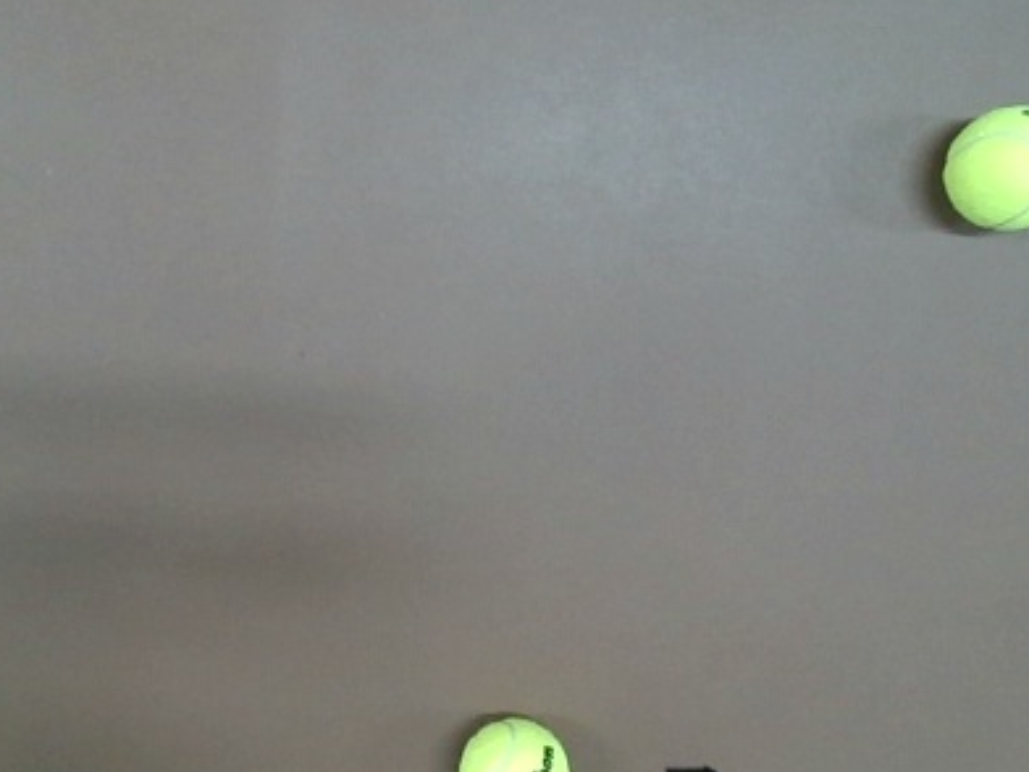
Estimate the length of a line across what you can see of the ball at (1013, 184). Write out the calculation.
Real span ≈ 6.4 cm
Edges: (1013, 108), (1013, 229)
Span in the image = 229 − 108 = 121 px
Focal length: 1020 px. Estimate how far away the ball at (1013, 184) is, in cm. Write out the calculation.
Depth = focal length × real span ÷ span in the image = 1020 × 6.4 ÷ 121 = 54.0 cm
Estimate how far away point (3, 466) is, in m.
0.631
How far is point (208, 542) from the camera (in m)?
0.638
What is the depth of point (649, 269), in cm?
60.4
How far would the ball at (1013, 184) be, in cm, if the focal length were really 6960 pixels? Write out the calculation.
Depth = focal length × real span ÷ span in the image = 6960 × 6.4 ÷ 121 = 368.1 cm
